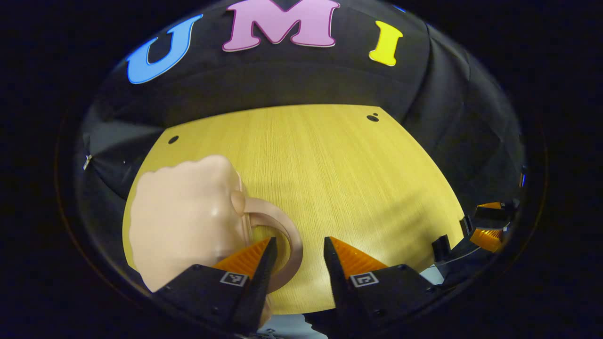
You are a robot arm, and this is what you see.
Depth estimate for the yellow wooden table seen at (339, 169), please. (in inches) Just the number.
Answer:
15.2
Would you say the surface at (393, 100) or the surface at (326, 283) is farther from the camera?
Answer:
surface at (393, 100)
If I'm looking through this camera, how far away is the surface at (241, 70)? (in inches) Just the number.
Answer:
14.7
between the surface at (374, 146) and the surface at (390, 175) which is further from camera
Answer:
surface at (374, 146)
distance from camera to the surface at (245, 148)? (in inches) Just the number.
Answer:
16.9
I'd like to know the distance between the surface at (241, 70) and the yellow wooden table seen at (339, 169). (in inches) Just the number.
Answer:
19.6
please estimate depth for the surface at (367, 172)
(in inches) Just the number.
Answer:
15.2
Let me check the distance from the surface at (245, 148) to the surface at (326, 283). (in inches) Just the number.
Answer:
17.4
